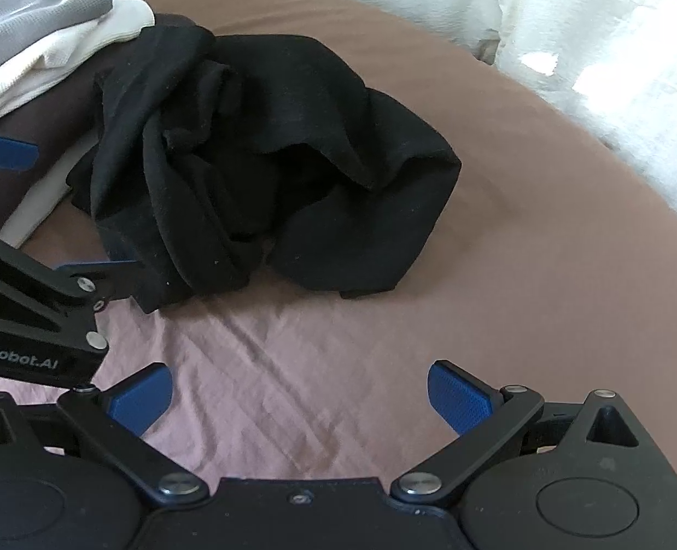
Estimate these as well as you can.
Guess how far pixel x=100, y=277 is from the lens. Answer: 5.1 inches
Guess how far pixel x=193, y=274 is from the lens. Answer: 10.2 inches
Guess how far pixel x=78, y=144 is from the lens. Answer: 11.3 inches
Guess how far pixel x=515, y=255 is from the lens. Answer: 13.9 inches
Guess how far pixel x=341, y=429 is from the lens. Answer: 10.8 inches
